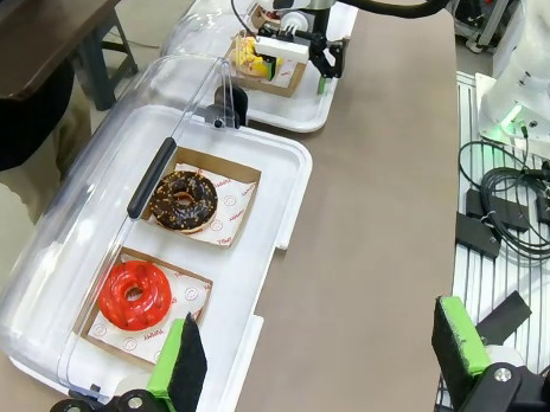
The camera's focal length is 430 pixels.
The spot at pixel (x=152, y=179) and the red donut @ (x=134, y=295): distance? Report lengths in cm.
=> The distance of the spot at pixel (x=152, y=179) from the red donut @ (x=134, y=295) is about 19.3 cm.
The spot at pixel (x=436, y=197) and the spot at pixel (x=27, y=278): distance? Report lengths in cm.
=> The distance of the spot at pixel (x=436, y=197) from the spot at pixel (x=27, y=278) is about 62.3 cm.
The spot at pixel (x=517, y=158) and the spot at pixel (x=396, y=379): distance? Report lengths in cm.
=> The distance of the spot at pixel (x=517, y=158) from the spot at pixel (x=396, y=379) is about 66.6 cm.
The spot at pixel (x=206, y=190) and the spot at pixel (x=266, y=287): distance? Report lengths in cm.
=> The distance of the spot at pixel (x=206, y=190) from the spot at pixel (x=266, y=287) is about 15.7 cm.
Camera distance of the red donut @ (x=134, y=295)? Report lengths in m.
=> The distance from the camera to the red donut @ (x=134, y=295) is 0.516 m.
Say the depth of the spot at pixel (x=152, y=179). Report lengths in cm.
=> The camera is separated from the spot at pixel (x=152, y=179) by 39.5 cm.
